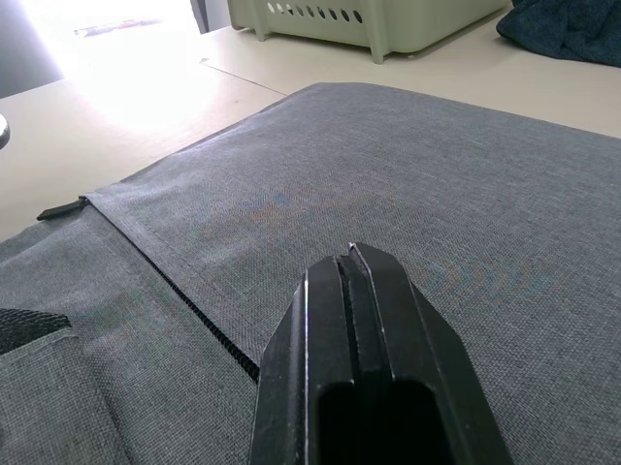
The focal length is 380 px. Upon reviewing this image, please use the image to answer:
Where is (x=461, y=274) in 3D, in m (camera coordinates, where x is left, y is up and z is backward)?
(-0.049, -0.014, -0.125)

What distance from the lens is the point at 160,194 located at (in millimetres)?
181

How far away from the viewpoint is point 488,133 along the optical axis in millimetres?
184

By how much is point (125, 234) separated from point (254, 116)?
122 mm

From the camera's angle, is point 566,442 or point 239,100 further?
point 239,100

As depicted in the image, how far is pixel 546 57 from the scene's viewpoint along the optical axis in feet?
1.078

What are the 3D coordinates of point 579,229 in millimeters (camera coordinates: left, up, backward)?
(-85, 1, -121)

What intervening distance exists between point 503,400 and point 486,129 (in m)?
0.143

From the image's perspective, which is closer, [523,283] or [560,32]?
[523,283]

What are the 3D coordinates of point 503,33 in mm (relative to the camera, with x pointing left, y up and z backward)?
(-186, 192, -368)

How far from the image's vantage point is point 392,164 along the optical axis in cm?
17.0

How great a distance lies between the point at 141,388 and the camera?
9.7cm

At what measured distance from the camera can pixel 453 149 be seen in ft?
0.571

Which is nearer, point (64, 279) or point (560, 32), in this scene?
point (64, 279)

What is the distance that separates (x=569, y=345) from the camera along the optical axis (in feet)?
0.314

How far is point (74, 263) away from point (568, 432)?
0.597ft

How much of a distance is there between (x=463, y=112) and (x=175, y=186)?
0.156m

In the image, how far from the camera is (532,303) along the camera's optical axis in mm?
97

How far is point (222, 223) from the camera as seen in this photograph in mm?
144

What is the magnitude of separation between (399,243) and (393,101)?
138 millimetres

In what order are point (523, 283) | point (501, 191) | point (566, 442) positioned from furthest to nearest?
point (501, 191)
point (523, 283)
point (566, 442)

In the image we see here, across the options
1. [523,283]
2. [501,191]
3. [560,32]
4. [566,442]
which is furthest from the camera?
[560,32]

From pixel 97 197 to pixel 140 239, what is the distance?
0.040 m
